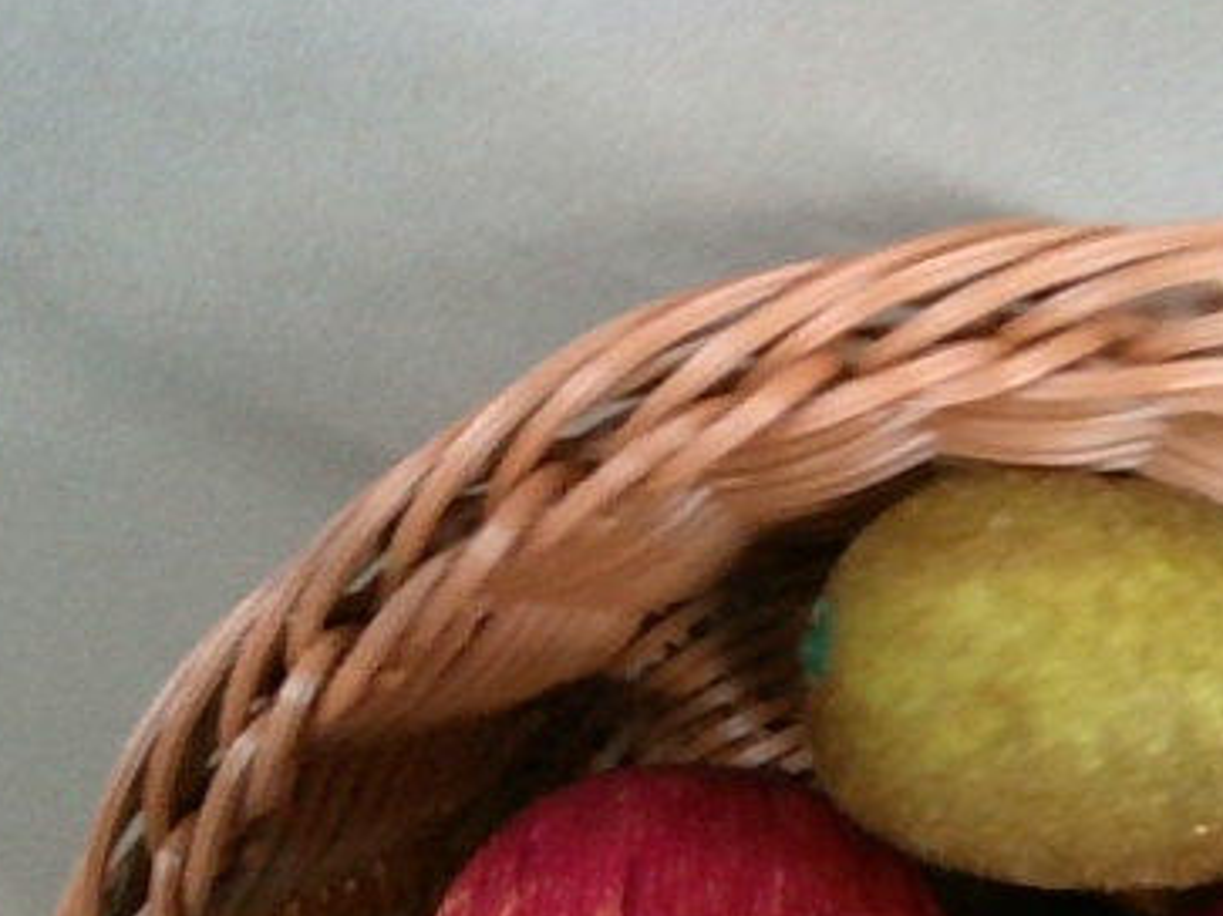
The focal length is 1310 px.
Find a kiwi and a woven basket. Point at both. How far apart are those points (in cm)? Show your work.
Kiwi: pixel (1089, 685), depth ≈ 12.8 cm
Woven basket: pixel (574, 587), depth ≈ 14.4 cm
Offset in the image plane ≈ 5.4 cm
Depth offset = 14.4 - 12.8 = 1.6 cm
Straight-line distance = √(offset in the image plane² + depth offset²) = √(5.4² + 1.6²) = 5.6 cm
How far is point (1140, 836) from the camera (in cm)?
13.4
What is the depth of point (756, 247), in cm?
18.2
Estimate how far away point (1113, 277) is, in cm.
12.0
